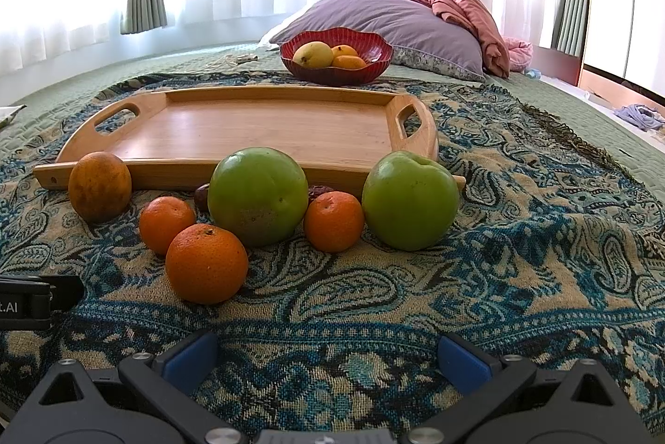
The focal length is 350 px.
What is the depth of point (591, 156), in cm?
36.1
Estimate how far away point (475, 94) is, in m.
0.564
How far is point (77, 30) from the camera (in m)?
1.001
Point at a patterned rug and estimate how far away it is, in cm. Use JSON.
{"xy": [559, 262], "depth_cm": 18.3}
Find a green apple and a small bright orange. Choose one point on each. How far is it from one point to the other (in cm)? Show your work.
Green apple: pixel (409, 197), depth ≈ 17.8 cm
Small bright orange: pixel (334, 218), depth ≈ 18.8 cm
Gap in the image plane ≈ 4.1 cm
Depth gap = 18.8 - 17.8 = 1.0 cm
Distance = √(gap in the image plane² + depth gap²) = √(4.1² + 1.0²) = 4.2 cm
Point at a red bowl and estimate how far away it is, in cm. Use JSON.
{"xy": [370, 45], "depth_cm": 62.0}
